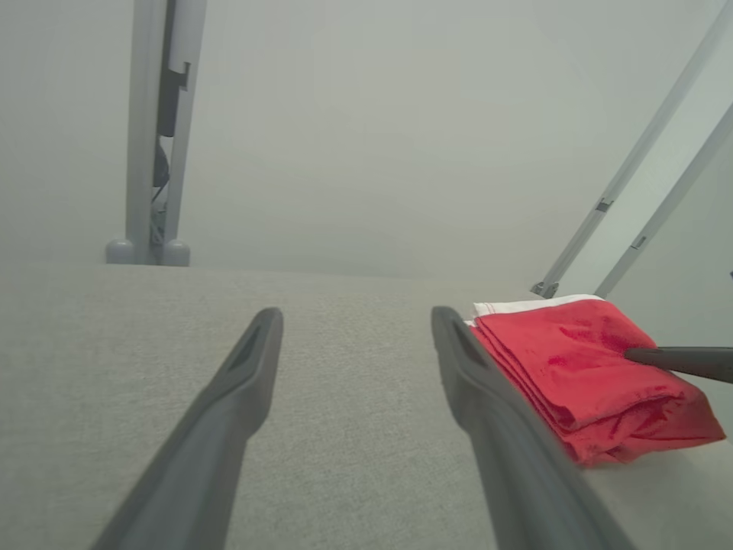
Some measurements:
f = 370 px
Find which of the point at x=208, y=462 and the garment at x=576, y=367 lies farther from the camera.

garment at x=576, y=367

Is the point at x=232, y=318 further away from the camera than the point at x=319, y=467?

yes

depth of the point at x=727, y=121
(Unit: inches)

31.6

Say which is nearer to the lens: the point at x=426, y=56 or the point at x=198, y=450.

point at x=198, y=450

